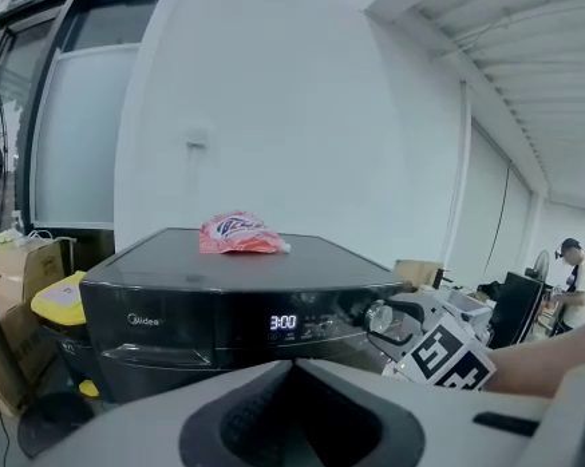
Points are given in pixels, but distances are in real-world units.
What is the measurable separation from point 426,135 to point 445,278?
3.526 feet

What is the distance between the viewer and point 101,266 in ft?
0.819

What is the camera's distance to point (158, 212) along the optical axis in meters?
0.851

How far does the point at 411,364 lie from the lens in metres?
0.187

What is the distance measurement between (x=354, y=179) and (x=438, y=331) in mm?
1034

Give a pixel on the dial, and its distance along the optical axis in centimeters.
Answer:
[378, 309], 32.6 centimeters

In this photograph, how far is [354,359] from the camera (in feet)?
1.128

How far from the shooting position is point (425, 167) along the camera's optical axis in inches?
50.15

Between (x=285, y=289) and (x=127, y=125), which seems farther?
(x=127, y=125)

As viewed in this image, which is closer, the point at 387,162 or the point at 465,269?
the point at 387,162

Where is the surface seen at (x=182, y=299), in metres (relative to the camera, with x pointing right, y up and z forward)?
(-0.144, -0.084, 0.234)

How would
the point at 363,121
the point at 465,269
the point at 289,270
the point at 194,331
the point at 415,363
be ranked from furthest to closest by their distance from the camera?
the point at 465,269 → the point at 363,121 → the point at 289,270 → the point at 194,331 → the point at 415,363

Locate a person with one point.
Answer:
[580, 281]

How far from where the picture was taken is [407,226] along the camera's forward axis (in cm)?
131.3

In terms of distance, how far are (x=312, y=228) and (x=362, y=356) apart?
79.5 centimetres

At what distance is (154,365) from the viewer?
233mm

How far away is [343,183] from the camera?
1.102 m

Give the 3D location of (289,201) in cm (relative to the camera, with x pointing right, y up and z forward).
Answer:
(-1.3, 16.5, 103.1)

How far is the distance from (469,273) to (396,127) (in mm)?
2145
